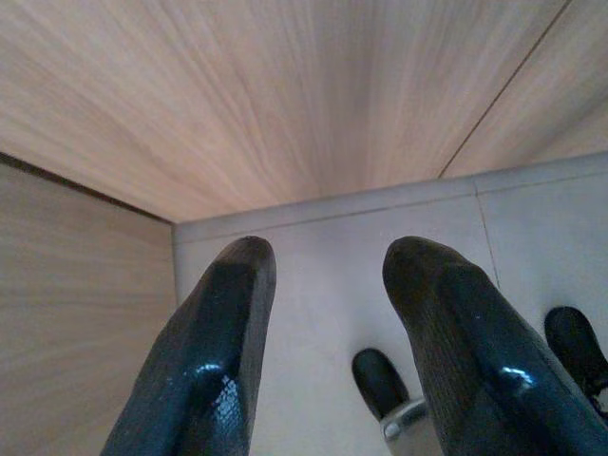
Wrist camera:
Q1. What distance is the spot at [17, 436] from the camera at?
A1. about 34.3 centimetres

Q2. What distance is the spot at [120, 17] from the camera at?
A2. about 22.3 centimetres

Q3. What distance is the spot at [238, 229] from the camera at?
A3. about 72.4 centimetres

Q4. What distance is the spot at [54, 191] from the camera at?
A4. about 42.5 centimetres

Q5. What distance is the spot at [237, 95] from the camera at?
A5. about 32.1 centimetres

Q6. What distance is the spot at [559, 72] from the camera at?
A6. about 35.3 centimetres

